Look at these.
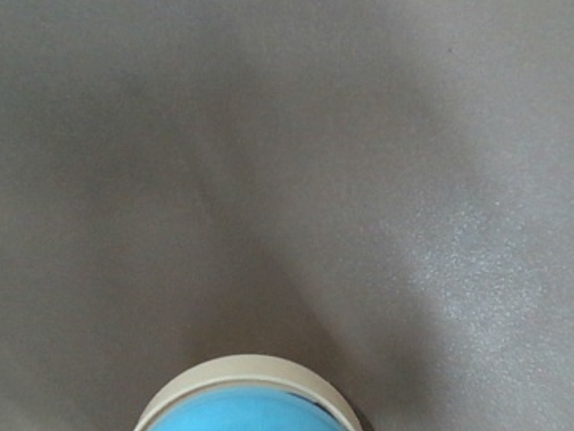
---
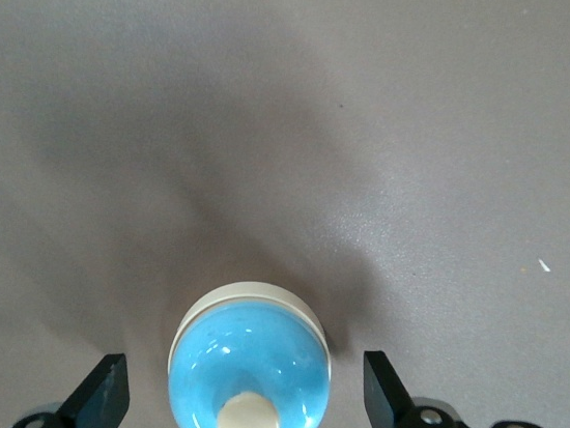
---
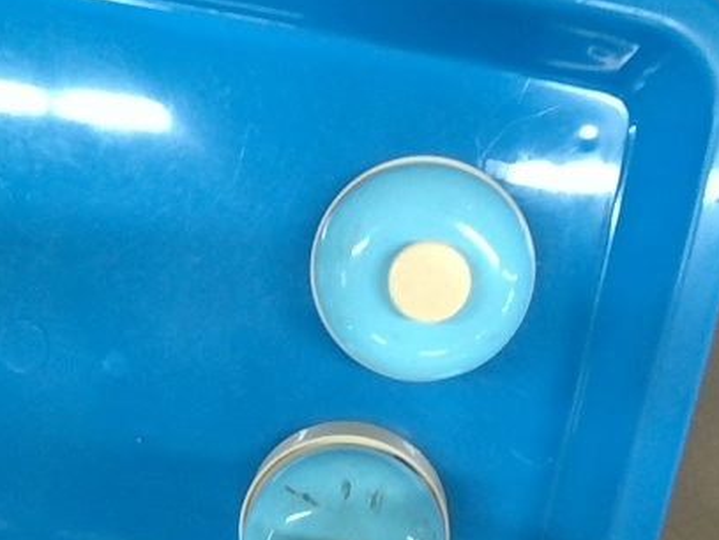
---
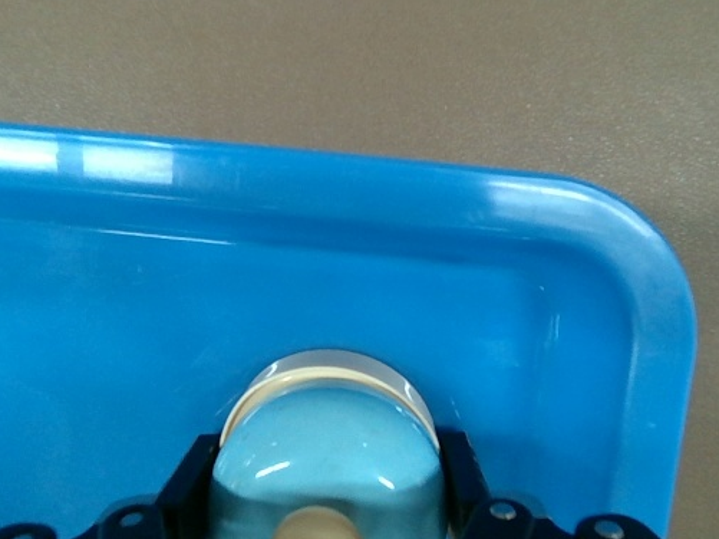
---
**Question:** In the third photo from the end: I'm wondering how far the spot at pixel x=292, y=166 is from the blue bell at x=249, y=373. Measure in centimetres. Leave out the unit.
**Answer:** 7.6

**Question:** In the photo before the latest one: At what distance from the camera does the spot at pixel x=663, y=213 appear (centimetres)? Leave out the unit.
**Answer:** 18.2

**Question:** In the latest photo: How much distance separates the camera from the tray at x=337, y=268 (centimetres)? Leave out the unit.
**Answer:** 15.0

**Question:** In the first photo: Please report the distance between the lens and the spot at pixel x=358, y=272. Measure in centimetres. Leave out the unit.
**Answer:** 15.6

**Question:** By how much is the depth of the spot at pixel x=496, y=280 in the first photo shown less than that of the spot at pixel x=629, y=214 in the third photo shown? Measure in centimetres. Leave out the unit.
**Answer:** 4.2

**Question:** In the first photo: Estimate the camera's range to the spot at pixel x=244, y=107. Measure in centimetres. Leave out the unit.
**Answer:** 15.3

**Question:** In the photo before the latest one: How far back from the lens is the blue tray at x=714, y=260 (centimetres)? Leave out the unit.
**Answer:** 17.2

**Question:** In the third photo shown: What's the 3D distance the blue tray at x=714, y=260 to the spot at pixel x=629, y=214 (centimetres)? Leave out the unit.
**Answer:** 3.1

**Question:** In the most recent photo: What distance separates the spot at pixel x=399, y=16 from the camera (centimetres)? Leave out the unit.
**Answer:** 14.3

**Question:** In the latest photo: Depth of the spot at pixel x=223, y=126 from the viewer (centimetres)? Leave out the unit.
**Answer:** 15.0

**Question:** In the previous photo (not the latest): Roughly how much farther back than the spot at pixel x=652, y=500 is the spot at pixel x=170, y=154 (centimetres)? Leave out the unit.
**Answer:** 3.1

